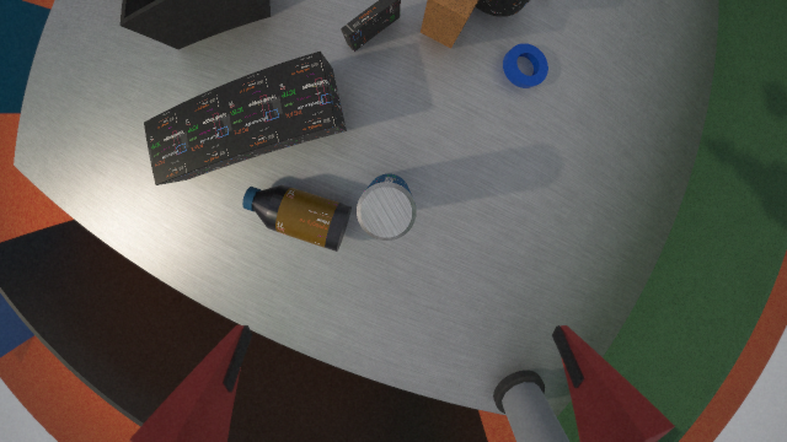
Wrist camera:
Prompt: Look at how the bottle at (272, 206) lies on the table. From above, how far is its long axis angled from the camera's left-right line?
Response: 18 degrees

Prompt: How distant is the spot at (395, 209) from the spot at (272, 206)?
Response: 162 millimeters

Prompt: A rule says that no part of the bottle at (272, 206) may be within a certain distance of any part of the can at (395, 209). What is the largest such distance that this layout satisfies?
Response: 20 millimeters

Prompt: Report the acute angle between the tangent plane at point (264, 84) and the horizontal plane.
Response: 0 degrees

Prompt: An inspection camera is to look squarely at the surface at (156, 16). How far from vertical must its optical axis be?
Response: 90 degrees

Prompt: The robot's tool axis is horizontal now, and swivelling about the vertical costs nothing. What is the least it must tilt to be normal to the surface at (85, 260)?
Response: 0 degrees

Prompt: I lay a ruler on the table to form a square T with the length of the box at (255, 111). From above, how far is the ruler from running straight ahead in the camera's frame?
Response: 13 degrees

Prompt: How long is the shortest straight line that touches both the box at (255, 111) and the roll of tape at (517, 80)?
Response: 218 millimeters

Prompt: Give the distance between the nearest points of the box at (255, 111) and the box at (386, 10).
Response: 35 millimeters

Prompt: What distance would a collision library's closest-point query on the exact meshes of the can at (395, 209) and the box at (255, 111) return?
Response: 70 millimeters

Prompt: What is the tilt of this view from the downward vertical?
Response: 12 degrees

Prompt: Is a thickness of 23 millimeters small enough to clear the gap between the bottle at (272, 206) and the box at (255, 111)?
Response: yes

